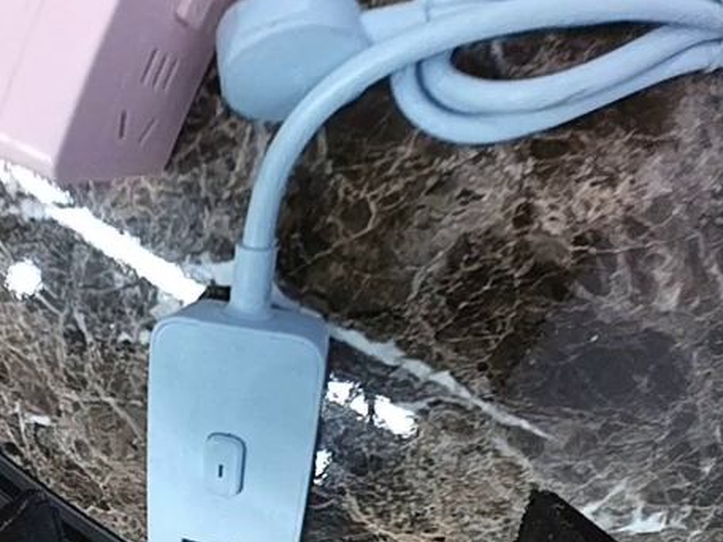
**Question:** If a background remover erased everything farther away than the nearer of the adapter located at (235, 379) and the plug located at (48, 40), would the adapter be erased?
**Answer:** Yes.

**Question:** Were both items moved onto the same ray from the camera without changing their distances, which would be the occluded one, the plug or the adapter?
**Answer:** The adapter.

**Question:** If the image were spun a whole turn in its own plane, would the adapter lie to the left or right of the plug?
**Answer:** Right.

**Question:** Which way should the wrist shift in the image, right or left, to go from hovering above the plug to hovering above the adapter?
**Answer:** Right.

